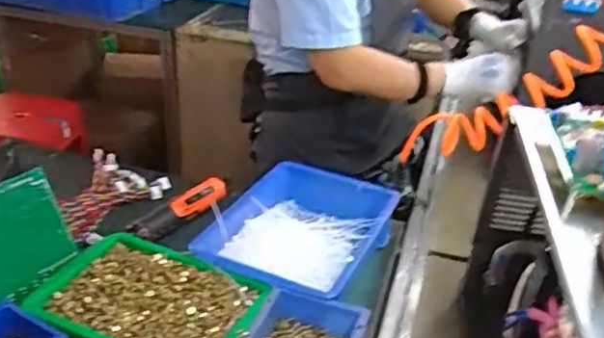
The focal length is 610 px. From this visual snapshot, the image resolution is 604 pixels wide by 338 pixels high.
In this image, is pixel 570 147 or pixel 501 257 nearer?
pixel 570 147

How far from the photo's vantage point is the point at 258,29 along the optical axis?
4.038 ft

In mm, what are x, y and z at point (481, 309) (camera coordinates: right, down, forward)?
(245, 192, 819)

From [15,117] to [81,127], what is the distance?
20.8 centimetres

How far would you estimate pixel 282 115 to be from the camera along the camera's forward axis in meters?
1.282

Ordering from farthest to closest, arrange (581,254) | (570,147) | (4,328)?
1. (4,328)
2. (570,147)
3. (581,254)

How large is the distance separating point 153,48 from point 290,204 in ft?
5.778

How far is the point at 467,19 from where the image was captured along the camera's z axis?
48.38 inches

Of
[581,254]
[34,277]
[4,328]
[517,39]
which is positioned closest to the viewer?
[581,254]

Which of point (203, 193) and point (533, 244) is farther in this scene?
point (203, 193)

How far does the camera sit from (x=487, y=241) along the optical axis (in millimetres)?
847

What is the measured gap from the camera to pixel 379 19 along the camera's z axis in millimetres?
1121

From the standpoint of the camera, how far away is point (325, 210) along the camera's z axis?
0.991 metres

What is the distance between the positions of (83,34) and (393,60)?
1.516 m

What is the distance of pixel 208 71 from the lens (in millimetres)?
1977

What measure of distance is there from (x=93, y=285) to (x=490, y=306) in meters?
0.520

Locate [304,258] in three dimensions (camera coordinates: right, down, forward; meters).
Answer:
(0.004, 0.131, 0.880)

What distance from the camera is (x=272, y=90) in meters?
1.260

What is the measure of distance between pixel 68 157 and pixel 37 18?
1163mm

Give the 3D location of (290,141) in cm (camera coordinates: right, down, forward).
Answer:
(-2.4, -5.7, 132.0)

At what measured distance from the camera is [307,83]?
1193 mm

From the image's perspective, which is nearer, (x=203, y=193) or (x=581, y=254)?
(x=581, y=254)

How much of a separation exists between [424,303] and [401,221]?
0.192 meters
